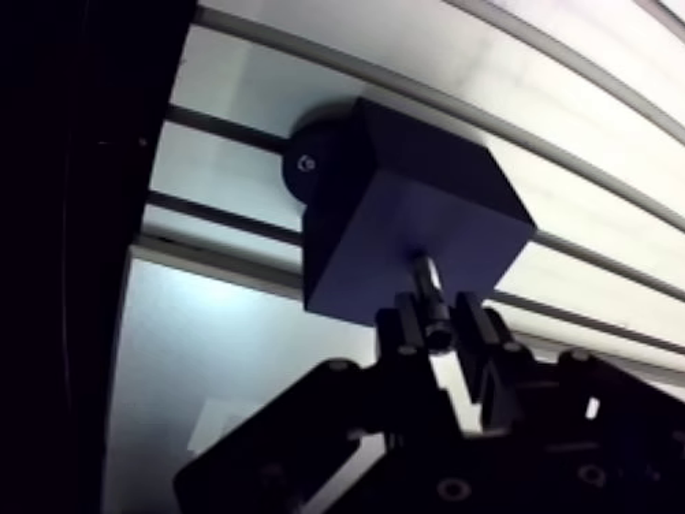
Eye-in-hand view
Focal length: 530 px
Operator: Distance of the spot at pixel (323, 38) relative to the spot at pixel (598, 328)? I need it in centimetres. Return JSON.
Robot: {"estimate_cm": 28.9}
Operator: Distance of the dark blue block @ (409, 219) relative to the spot at pixel (490, 99)? I need it in centimetres. Return JSON.
Robot: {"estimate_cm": 8.9}
Operator: Distance of the spot at pixel (309, 186) relative to the spot at pixel (213, 354)? I need it in centimetres. Return JSON.
Robot: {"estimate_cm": 13.6}
Operator: Distance of the spot at pixel (289, 60) relative to the spot at pixel (402, 244)? I need it in centimetres. Return JSON.
Robot: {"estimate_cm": 9.7}
